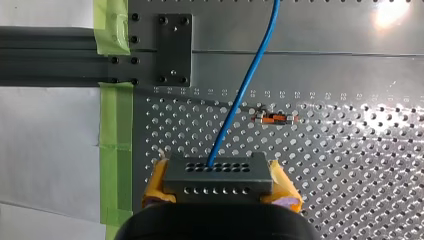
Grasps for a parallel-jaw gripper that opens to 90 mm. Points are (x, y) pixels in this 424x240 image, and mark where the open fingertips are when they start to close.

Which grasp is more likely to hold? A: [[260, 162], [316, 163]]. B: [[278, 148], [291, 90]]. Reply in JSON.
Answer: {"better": "B", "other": "misses"}

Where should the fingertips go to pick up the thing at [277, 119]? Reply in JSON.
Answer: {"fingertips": [[269, 135], [273, 101]]}

